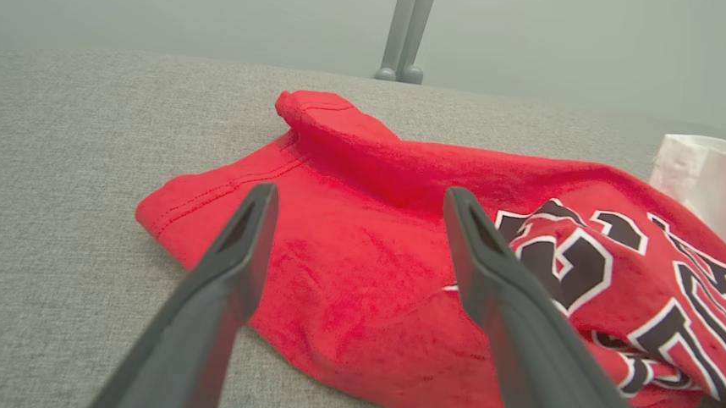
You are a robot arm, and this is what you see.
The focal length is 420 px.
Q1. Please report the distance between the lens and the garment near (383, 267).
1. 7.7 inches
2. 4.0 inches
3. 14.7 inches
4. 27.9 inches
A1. 1

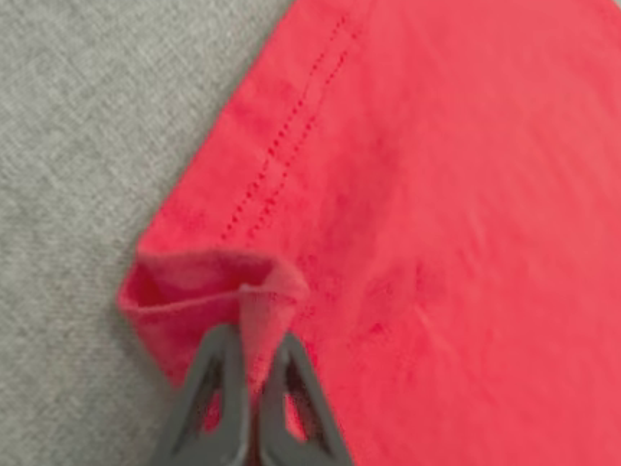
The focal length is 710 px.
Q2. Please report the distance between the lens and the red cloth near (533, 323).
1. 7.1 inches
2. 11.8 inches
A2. 1

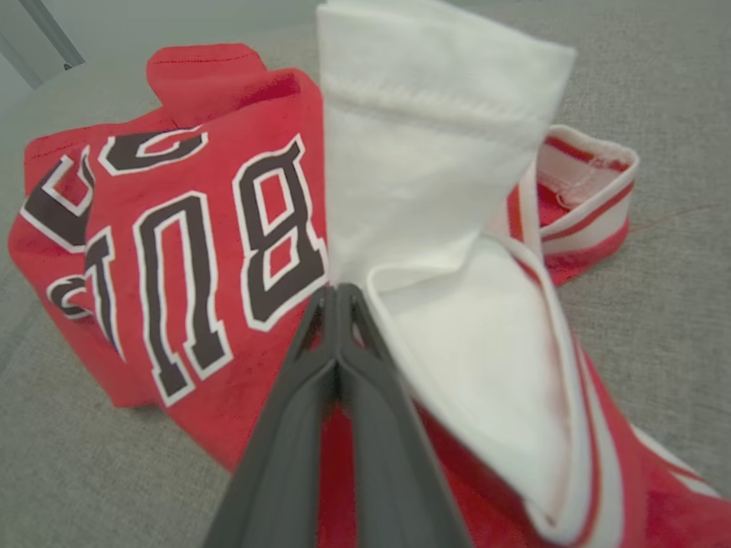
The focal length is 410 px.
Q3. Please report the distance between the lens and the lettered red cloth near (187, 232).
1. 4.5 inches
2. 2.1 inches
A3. 1

